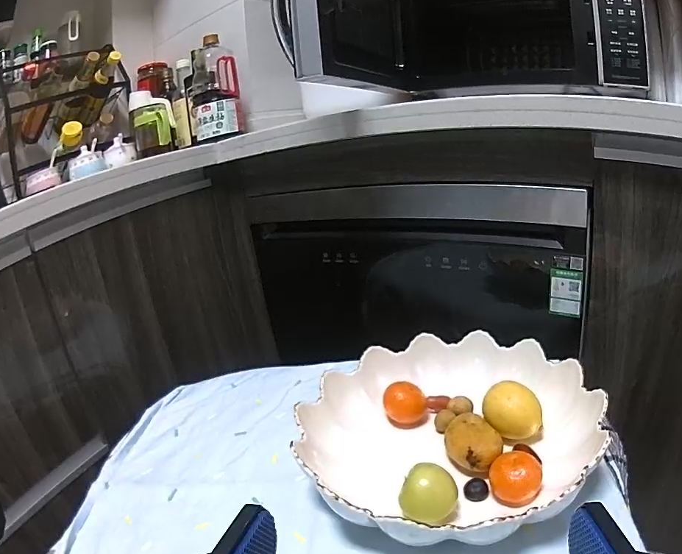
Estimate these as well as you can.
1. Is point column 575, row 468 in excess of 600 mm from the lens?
No.
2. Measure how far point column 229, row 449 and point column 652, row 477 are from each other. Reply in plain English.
The distance is about 620 mm.
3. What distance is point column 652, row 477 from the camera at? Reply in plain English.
I'd say 527 mm.
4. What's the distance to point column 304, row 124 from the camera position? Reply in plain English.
That's 665 mm.
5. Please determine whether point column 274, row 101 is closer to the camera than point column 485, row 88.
No.
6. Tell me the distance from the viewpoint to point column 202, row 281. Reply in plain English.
817 mm.
